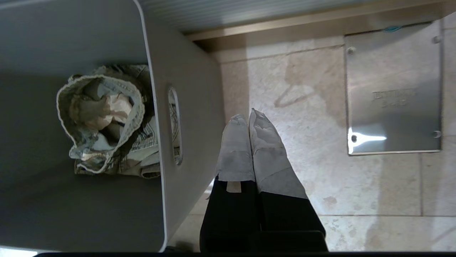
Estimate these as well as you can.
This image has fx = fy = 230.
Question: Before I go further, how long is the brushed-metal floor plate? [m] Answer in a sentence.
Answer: I'd guess 0.225 meters.

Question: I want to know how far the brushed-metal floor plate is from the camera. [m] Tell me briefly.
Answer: Roughly 0.421 meters from the viewpoint.

